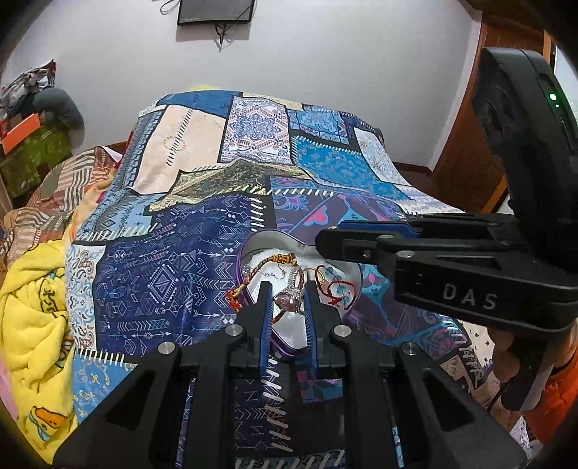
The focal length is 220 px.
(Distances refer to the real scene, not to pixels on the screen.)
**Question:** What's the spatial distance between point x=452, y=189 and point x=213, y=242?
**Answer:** About 220.0 cm

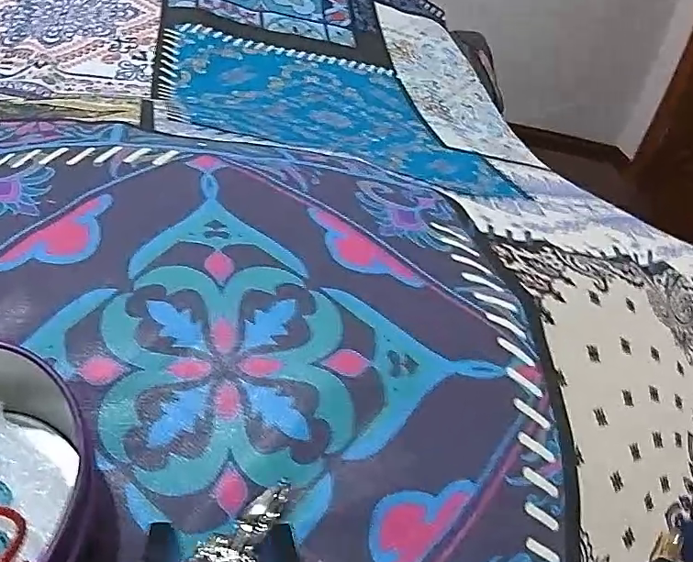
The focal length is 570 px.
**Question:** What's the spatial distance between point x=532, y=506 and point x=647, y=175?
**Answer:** About 215.0 cm

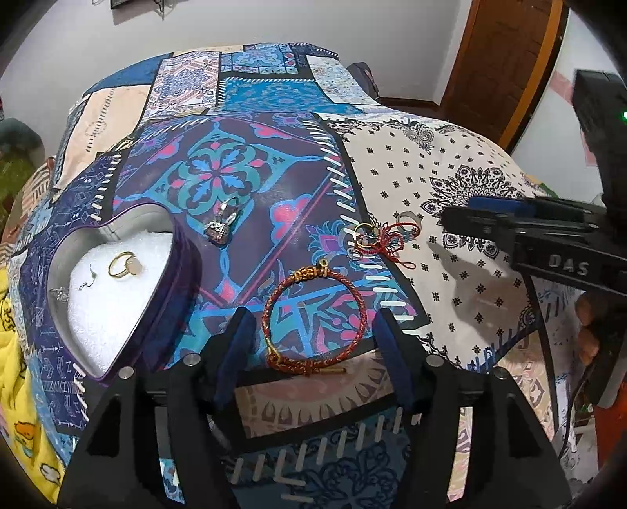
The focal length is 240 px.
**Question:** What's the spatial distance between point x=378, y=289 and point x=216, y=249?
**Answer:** About 10.3 cm

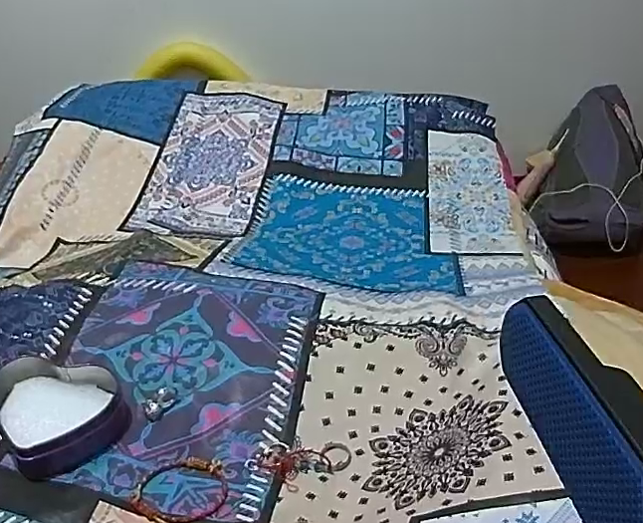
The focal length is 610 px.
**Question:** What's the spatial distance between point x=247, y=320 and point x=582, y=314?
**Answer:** About 29.9 cm

